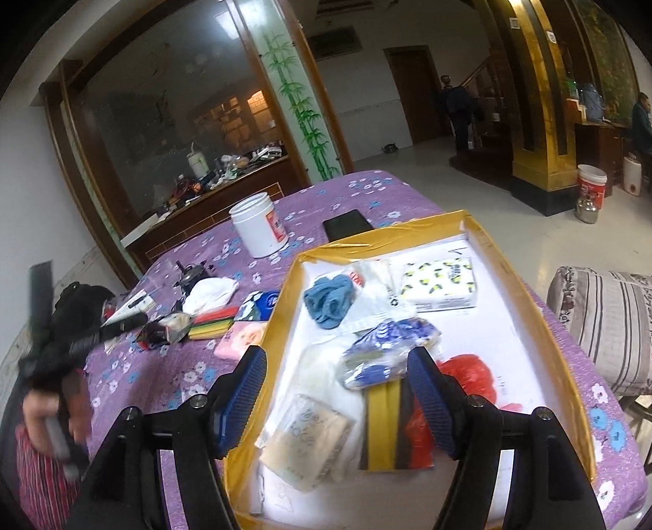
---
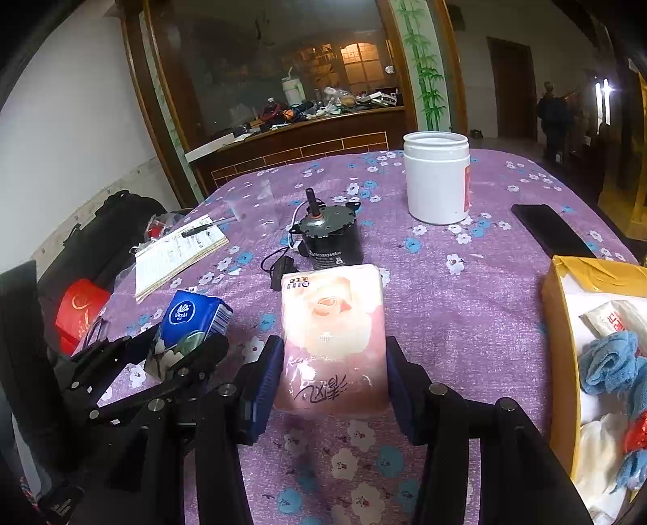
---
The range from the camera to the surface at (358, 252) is 25.9 cm.
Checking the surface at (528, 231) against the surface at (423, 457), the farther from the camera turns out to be the surface at (528, 231).
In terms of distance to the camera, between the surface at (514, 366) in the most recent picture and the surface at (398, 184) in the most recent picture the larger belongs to the surface at (398, 184) in the most recent picture.
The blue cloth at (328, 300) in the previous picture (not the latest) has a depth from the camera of 24.4 cm.
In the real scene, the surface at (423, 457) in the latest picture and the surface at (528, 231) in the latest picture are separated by 29.3 cm, point to point.
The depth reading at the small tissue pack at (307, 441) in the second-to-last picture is 14.7 cm.
